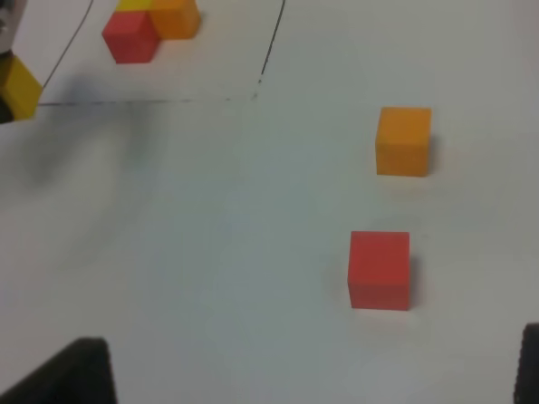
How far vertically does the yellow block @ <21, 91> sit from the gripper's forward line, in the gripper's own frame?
1 mm up
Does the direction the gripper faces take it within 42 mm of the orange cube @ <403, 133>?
no
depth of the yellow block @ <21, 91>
415 mm
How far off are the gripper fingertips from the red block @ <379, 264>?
253 mm
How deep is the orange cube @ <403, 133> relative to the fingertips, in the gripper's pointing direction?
323 mm
